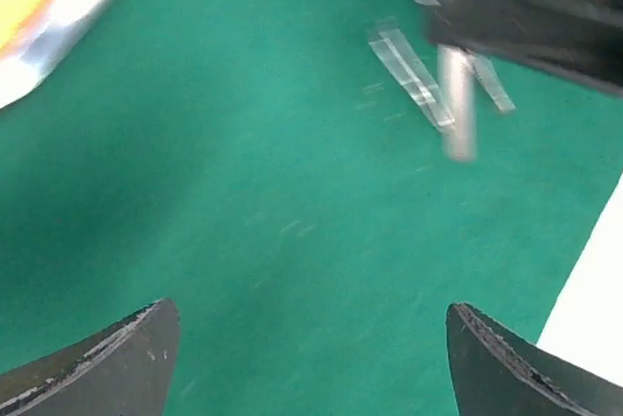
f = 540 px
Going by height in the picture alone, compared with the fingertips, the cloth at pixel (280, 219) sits higher.
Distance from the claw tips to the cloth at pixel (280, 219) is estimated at 14 centimetres.
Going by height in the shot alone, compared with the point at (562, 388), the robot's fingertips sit higher.
